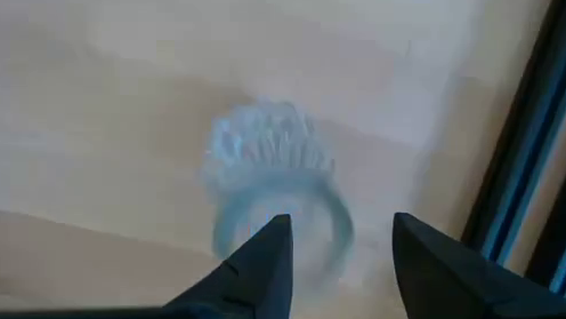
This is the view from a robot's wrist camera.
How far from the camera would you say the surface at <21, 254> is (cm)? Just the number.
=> 20.1
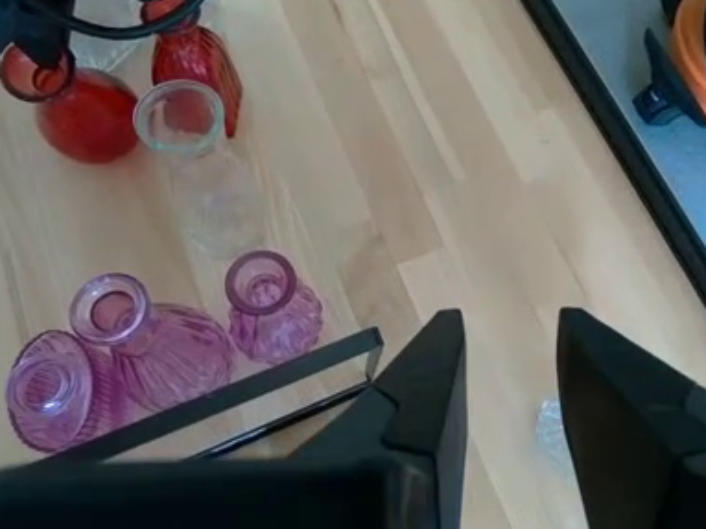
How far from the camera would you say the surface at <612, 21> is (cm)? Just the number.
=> 171.4
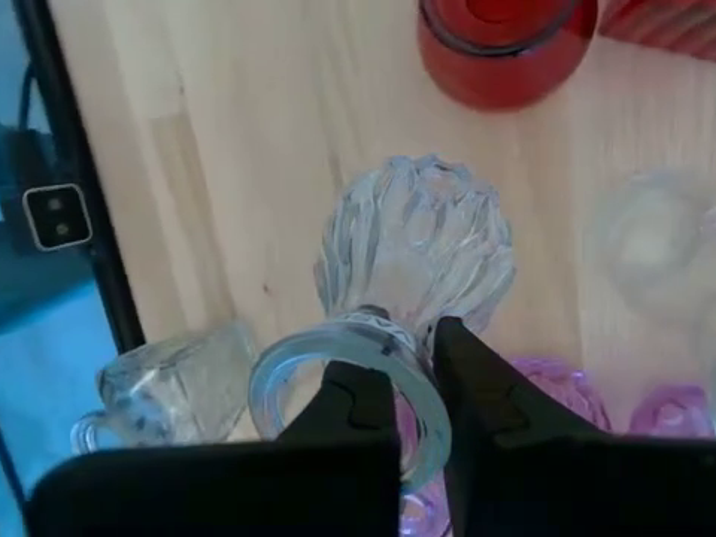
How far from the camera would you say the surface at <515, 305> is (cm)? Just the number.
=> 24.7
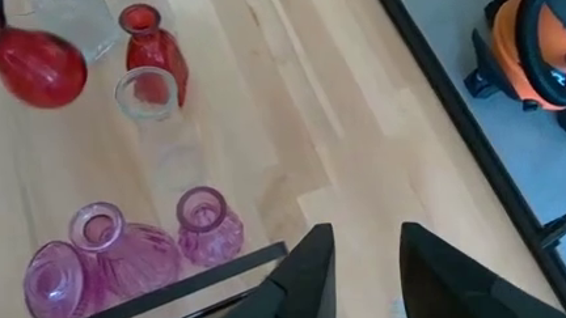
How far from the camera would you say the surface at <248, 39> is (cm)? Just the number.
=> 59.8
